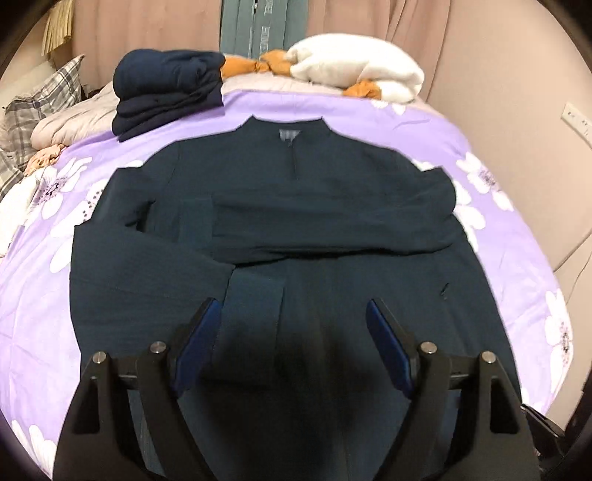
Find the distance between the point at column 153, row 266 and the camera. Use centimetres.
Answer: About 18.5 cm.
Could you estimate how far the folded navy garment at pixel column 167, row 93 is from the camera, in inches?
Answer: About 15.6 in.
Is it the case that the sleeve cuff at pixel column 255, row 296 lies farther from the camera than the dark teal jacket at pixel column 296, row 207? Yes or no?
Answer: No.
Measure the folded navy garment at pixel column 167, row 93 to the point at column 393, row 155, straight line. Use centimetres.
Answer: About 53.7 cm.
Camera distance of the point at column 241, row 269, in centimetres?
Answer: About 22.1 cm.
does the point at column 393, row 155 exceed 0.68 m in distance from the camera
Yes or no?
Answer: No.
